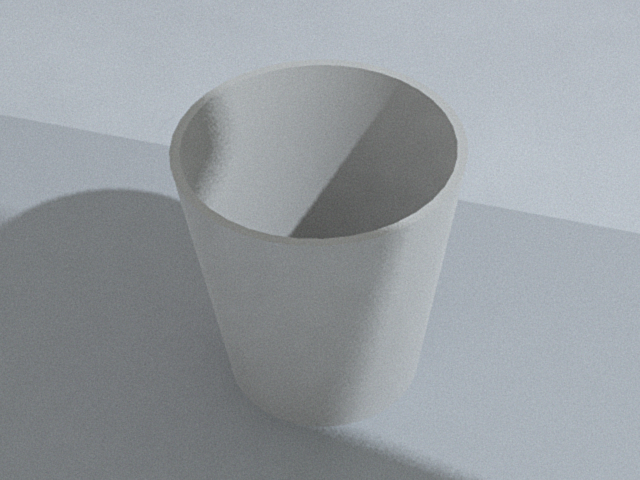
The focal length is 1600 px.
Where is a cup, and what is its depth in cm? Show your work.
Location: (320, 181)
Endpoints: (290, 61), (395, 401)
Span in the image = √((395 − 290)² + (401 − 61)²) = 356 px
Actual span ≈ 11.1 cm
Depth = focal length × actual span ÷ span in the image = 1600 × 11.1 ÷ 356 = 49.9 cm
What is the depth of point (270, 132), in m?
0.50
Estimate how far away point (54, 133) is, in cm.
61.6
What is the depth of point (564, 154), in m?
0.60
